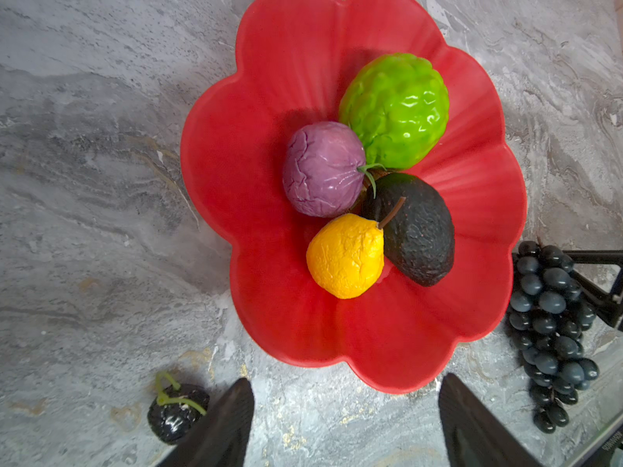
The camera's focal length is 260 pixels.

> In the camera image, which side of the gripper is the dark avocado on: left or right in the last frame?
Right
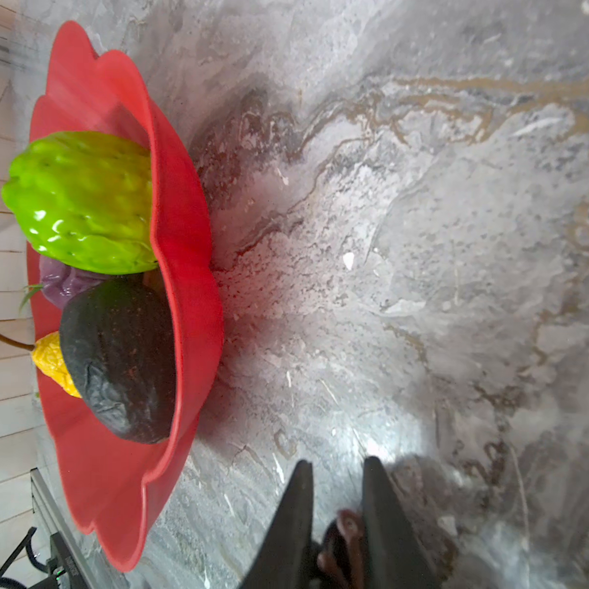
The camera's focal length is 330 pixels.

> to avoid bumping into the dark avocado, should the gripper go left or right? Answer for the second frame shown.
Right
